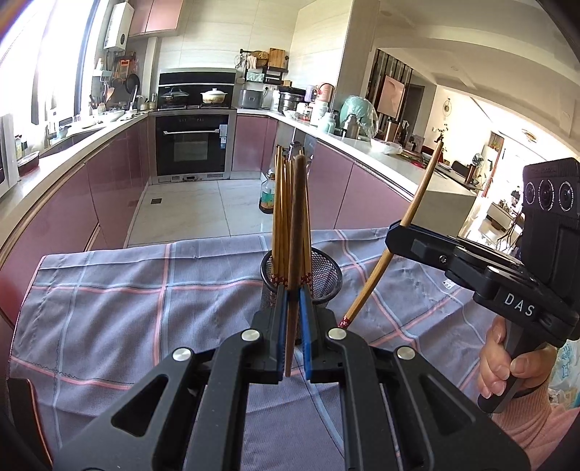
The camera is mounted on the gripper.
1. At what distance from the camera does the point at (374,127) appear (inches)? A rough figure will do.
61 in, roughly.
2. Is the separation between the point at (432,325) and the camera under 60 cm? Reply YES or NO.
YES
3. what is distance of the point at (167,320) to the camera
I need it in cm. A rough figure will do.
The depth is 24 cm.
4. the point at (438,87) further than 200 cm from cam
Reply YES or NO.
YES
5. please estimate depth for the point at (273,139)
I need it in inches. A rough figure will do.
Approximately 83 in.
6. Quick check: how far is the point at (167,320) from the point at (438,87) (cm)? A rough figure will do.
I get 557 cm.
